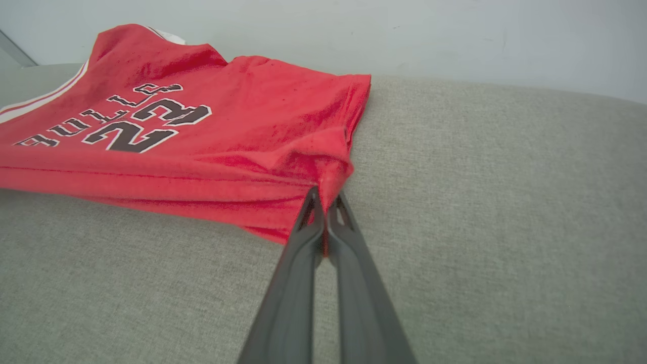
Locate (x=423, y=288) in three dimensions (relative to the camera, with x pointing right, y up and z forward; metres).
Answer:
(0.061, -0.067, 0.149)

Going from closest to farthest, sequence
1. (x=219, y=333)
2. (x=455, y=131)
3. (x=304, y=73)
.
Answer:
(x=219, y=333)
(x=455, y=131)
(x=304, y=73)

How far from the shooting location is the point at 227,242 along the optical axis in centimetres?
17.4

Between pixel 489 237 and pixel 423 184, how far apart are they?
56mm

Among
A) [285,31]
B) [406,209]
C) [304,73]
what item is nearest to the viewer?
[406,209]

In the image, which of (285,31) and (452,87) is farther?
(285,31)

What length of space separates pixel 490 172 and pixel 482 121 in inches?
2.45

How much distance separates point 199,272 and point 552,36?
532 mm

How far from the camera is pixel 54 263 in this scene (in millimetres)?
175

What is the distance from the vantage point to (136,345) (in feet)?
0.467

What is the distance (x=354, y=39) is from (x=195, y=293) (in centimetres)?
43.5

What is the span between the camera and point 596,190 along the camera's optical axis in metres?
0.181

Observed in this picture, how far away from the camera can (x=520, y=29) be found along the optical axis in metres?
0.353

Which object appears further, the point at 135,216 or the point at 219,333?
the point at 135,216

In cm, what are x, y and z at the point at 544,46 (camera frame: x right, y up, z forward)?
(33.5, 19.9, 36.1)

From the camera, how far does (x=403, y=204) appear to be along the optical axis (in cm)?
18.3

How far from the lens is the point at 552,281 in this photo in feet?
0.481

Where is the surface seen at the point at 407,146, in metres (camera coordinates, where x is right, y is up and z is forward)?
(0.073, 0.028, 0.216)

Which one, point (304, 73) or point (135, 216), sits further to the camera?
point (304, 73)

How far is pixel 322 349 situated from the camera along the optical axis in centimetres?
13.5

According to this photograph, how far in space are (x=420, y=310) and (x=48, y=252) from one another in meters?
0.272

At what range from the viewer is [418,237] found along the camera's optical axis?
168 millimetres

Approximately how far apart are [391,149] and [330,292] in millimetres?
126
